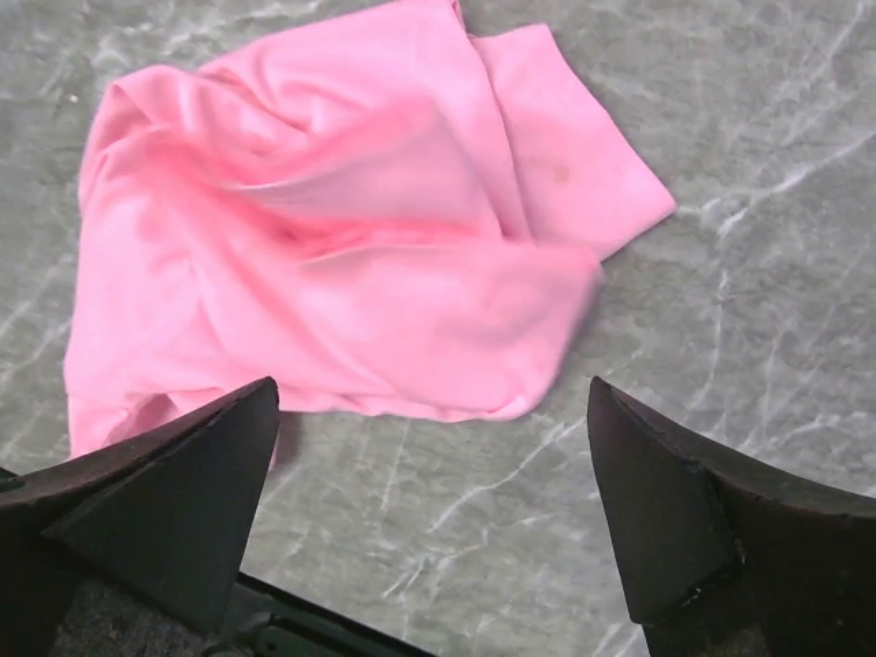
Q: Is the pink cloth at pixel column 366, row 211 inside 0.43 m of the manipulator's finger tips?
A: Yes.
